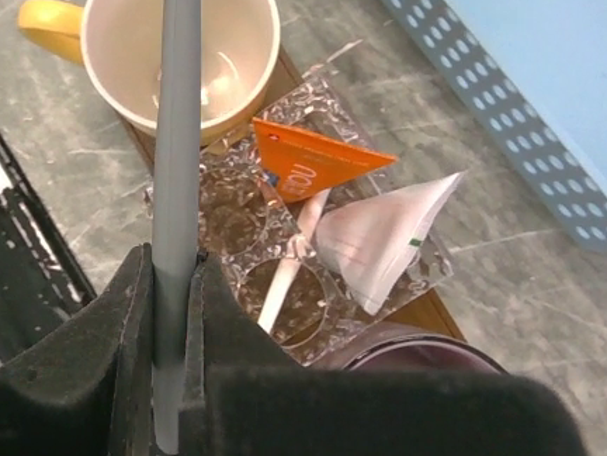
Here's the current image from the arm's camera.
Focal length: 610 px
Depth comparison between the whitish toothbrush located at (285, 279) and the white toothpaste located at (385, 238): which is farther?

the whitish toothbrush

camera to the point at (94, 230) longer than camera to the cream cup located at (233, 3)? True or false?

true

the depth at the orange toothpaste located at (309, 168)? In centimeters, please.

22.2 cm

distance camera the grey toothbrush located at (177, 62)
In centimeters, please.

11.4 cm

Am I right that the point at (55, 134) is closer to the camera than the point at (218, 21), or not? True or false?

false

